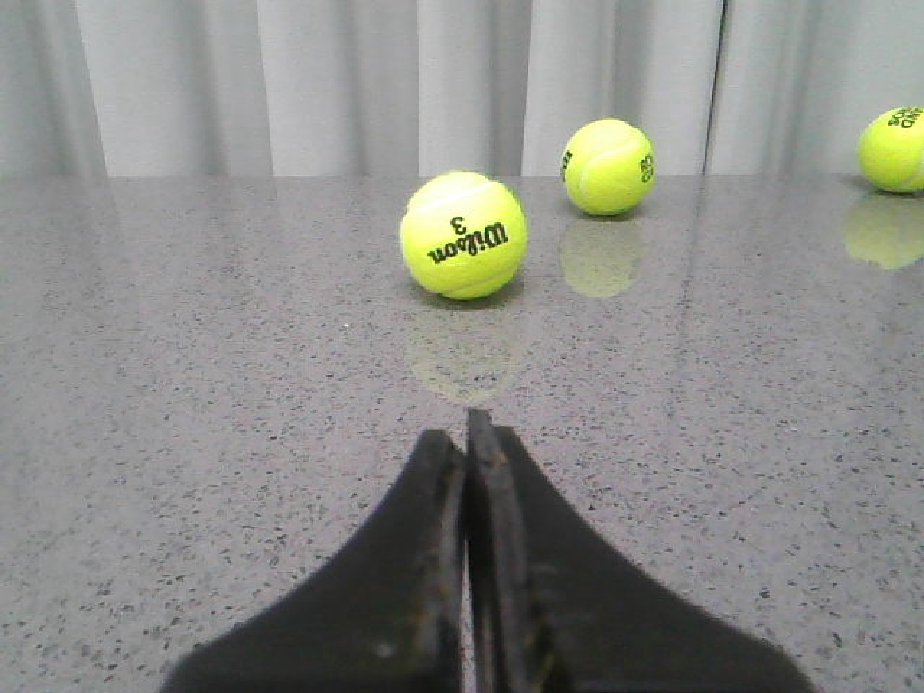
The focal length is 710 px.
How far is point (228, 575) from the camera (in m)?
0.211
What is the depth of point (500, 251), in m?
0.362
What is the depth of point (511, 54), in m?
0.607
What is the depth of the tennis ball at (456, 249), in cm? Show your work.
Physical span ≈ 6.6 cm
Edge pixels: (438, 294), (487, 178)
Apparent span = √((487 − 438)² + (294 − 178)²) = 126 px
Distance from the camera = focal length × physical span ÷ apparent span = 710 × 6.6 ÷ 126 = 37.2 cm
